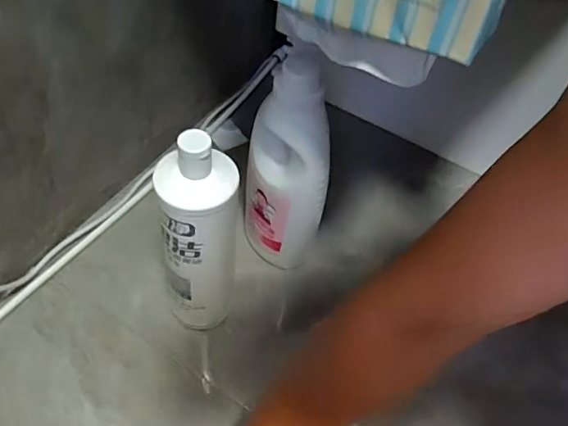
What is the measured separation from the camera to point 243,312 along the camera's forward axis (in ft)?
2.015

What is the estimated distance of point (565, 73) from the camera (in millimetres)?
650

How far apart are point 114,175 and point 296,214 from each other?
288 mm

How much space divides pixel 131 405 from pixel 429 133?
1.855ft

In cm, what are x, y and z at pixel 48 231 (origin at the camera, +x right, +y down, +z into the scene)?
(-29.0, 2.3, 60.4)

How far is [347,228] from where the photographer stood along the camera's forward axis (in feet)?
2.276

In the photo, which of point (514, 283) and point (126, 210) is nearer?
point (514, 283)

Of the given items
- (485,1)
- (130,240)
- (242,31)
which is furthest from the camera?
(242,31)

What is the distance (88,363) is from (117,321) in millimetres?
55

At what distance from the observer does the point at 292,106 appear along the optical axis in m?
0.465

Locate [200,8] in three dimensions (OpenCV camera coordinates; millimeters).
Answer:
(-124, -303, 732)

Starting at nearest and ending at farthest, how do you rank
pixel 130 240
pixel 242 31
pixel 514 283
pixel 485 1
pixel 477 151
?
pixel 485 1, pixel 514 283, pixel 130 240, pixel 477 151, pixel 242 31

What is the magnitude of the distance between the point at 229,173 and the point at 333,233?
28.8 centimetres

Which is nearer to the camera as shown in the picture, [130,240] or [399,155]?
[130,240]

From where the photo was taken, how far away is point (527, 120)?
2.299 ft

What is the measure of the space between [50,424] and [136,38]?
470mm

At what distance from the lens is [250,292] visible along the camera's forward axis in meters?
0.618

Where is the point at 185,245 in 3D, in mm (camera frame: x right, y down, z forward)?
(-89, 29, 444)

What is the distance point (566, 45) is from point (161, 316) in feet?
1.978

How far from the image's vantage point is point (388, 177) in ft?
2.575

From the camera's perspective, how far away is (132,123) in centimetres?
67.7

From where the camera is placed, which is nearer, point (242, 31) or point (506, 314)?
point (506, 314)

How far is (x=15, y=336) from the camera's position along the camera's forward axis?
1.815ft
